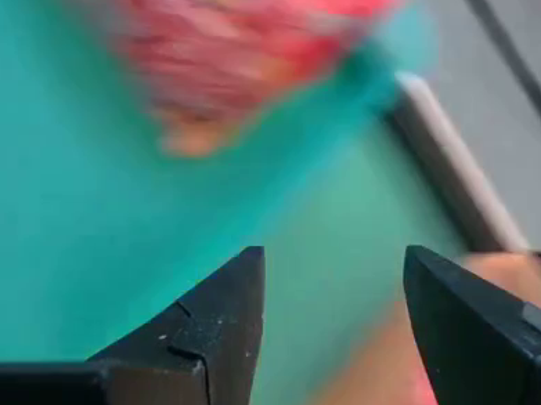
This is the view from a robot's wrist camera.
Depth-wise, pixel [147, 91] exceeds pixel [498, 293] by 14 centimeters.
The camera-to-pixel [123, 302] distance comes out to 22 centimeters.
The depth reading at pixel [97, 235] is 22 centimeters.
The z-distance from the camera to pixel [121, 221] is 22 centimeters.
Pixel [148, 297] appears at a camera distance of 22 centimeters.
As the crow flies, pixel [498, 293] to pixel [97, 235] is 18 centimeters.
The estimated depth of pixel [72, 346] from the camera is 21 centimeters.
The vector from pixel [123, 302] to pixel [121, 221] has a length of 4 centimeters.
